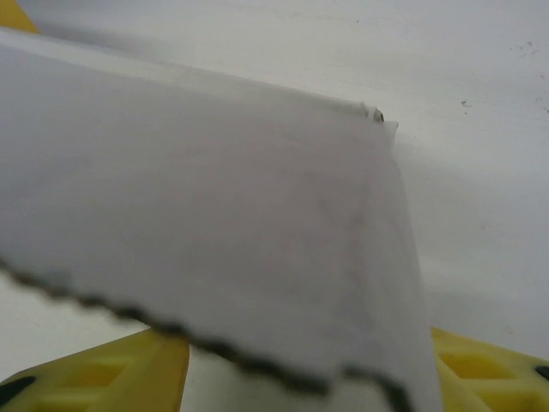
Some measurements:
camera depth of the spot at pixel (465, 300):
5.3 in
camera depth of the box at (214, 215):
5.0 in
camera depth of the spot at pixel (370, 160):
6.2 in
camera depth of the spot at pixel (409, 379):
2.9 in
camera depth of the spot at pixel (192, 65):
8.2 in
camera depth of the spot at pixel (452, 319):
5.1 in
